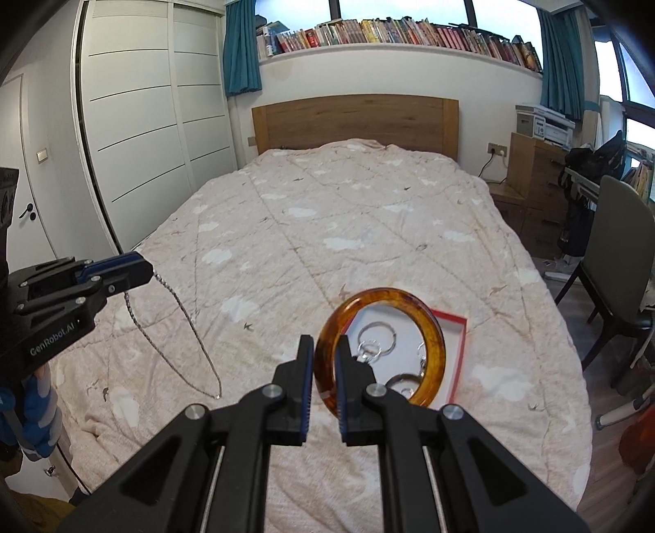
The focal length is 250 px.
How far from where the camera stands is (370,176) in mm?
1162

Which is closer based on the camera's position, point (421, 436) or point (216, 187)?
point (421, 436)

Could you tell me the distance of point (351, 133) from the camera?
5.323 feet

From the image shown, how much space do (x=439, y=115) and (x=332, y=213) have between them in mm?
1277

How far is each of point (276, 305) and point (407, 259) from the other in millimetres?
350

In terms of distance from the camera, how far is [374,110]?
147.3cm

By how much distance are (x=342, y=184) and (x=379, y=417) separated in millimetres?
1158

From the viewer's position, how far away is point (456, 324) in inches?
16.27

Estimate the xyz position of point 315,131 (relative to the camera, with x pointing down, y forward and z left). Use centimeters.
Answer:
(-109.6, 167.8, 6.8)

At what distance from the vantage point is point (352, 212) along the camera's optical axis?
2.877 ft

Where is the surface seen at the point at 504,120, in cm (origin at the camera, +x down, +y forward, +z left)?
(-114.8, 122.2, -133.6)

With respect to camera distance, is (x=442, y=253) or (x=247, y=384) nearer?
(x=247, y=384)

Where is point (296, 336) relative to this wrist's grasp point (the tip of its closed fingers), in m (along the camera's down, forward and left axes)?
(0.073, 0.322, 0.051)

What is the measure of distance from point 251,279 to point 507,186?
1.867 m

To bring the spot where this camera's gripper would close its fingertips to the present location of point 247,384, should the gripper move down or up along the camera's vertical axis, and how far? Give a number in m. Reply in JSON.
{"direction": "down", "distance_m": 0.144}

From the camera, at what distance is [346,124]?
1594 millimetres

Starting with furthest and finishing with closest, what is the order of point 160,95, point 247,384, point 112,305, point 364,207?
point 160,95 → point 364,207 → point 112,305 → point 247,384

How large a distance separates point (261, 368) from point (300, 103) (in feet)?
6.141

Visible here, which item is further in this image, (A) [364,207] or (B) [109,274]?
(A) [364,207]

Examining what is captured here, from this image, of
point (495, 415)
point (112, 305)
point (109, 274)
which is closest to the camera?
point (109, 274)

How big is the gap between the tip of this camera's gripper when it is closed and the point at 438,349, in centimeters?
6.3

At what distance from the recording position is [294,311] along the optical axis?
0.505m

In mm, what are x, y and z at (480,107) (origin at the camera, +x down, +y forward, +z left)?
(-1215, 1241, -1127)

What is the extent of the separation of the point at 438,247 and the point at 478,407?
0.473 meters

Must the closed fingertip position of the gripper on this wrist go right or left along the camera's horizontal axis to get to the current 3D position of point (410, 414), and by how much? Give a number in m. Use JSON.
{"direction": "right", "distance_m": 0.026}

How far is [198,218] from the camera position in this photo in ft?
3.219

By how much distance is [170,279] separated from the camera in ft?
2.056
